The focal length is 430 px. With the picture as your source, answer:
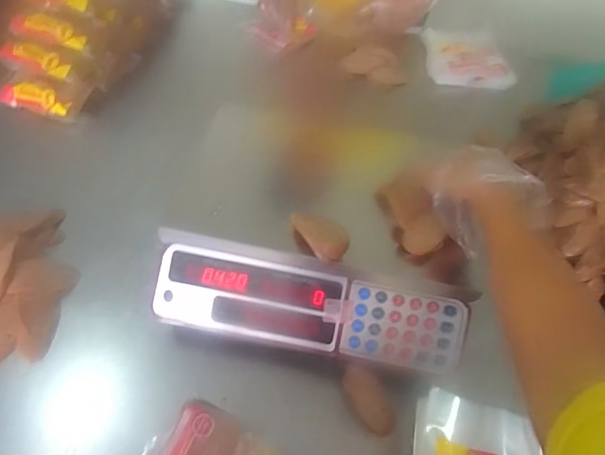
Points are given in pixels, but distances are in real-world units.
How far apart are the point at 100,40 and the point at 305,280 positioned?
58.2cm

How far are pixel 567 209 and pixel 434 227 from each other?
0.265 m

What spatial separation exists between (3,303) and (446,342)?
20.11 inches

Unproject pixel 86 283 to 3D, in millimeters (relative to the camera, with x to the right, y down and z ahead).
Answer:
(-277, 71, 546)

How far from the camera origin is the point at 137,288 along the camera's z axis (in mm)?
559

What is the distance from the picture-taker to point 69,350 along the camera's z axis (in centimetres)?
50.1

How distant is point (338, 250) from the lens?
17.14 inches

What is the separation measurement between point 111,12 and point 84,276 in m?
0.476

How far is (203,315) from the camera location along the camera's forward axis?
477 mm

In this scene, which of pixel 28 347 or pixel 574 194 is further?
pixel 574 194

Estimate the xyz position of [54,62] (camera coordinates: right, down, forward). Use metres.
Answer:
(-0.407, -0.271, 0.700)

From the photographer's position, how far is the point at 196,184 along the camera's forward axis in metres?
1.275

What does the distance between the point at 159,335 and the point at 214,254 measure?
13.9 cm

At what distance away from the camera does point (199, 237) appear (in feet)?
1.544

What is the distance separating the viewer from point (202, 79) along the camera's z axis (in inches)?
44.84

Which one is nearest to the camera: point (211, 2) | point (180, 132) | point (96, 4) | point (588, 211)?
point (588, 211)

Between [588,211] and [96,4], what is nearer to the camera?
[588,211]

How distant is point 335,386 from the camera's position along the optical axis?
49.8cm

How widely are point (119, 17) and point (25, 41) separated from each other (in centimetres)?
15.8

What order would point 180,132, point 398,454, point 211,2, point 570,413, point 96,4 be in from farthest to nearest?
point 180,132 → point 211,2 → point 96,4 → point 398,454 → point 570,413

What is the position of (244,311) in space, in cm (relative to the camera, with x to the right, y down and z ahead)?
(-6.5, 9.4, 47.8)

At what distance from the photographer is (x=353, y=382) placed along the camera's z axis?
1.580 ft
